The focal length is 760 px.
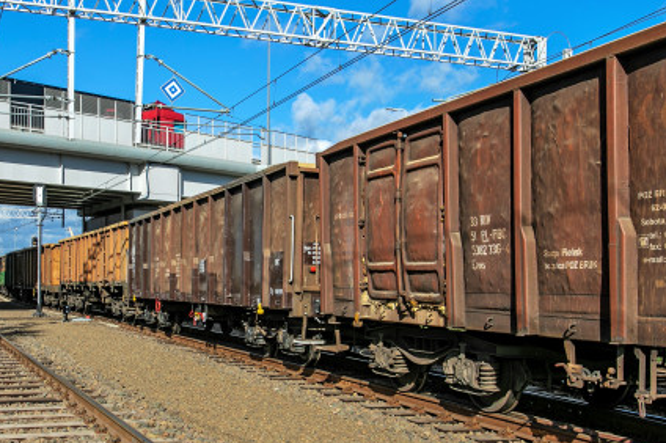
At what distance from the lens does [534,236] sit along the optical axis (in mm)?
7402

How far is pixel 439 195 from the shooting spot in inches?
340

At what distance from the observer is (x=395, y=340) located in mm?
9921

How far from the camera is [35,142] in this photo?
2901 cm

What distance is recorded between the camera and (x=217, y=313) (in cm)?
1646

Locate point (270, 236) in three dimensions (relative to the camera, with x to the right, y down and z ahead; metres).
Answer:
(-1.06, 0.25, 12.82)

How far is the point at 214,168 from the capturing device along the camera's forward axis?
35.1 meters

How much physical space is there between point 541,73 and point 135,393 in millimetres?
6715

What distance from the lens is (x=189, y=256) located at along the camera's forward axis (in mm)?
17260

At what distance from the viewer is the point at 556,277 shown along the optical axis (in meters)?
7.15

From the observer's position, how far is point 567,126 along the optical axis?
704cm

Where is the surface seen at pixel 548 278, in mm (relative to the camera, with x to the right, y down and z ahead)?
(1963, 527, 7243)

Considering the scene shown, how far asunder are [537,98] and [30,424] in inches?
243

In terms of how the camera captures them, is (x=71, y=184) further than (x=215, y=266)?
Yes

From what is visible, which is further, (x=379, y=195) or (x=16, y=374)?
(x=16, y=374)

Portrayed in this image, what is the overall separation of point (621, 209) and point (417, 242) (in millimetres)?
2913

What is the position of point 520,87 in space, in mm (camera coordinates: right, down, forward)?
(1774, -1285, 7502)

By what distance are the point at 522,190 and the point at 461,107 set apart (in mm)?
1390

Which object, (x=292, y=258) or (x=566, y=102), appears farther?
(x=292, y=258)

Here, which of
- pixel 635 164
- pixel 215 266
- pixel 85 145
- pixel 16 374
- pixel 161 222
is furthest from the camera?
pixel 85 145

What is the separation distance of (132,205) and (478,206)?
29438mm

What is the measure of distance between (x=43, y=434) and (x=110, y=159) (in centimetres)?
2621

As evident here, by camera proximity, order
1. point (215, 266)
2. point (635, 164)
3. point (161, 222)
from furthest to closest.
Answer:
point (161, 222) → point (215, 266) → point (635, 164)
